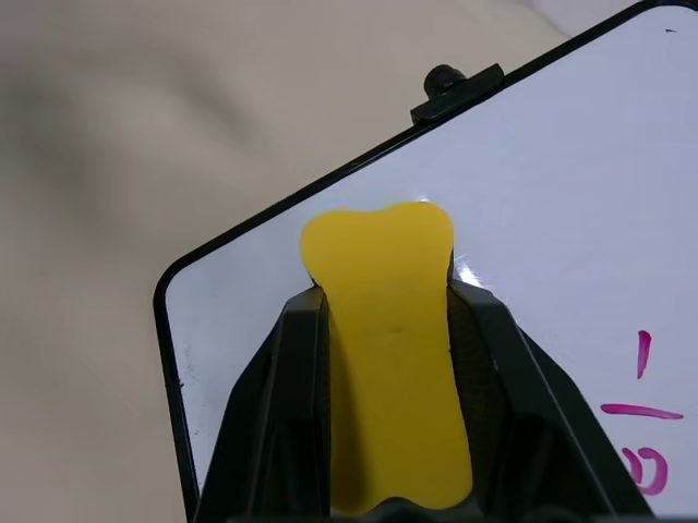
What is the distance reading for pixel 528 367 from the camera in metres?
0.067

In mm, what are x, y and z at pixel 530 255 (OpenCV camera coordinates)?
(48, -1, 111)

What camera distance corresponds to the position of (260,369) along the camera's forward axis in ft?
0.237

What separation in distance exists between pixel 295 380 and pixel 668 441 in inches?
3.10

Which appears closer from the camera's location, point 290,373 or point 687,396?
point 290,373

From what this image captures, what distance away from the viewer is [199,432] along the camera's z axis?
11.0cm

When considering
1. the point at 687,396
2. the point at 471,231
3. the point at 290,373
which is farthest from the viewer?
the point at 471,231

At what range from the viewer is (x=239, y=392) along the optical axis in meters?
0.068

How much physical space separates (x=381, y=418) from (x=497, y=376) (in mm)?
29

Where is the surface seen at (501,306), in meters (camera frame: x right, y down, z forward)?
(0.030, 0.009, 0.081)

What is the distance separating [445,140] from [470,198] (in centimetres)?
2.3

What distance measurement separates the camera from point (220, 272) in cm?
13.2

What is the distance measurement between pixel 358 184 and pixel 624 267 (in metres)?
0.075

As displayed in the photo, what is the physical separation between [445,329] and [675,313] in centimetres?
5.4

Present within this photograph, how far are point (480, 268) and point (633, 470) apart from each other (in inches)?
2.13

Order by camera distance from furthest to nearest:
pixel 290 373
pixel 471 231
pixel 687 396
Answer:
pixel 471 231
pixel 687 396
pixel 290 373

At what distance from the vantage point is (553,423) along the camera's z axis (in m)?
0.061

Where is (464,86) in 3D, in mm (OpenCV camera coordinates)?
(38, -55, 134)

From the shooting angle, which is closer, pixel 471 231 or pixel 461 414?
pixel 461 414

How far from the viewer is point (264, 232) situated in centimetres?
13.5

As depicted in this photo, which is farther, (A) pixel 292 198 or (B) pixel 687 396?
(A) pixel 292 198

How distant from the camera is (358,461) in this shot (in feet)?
0.276

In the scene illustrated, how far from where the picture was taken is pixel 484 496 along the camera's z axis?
70mm
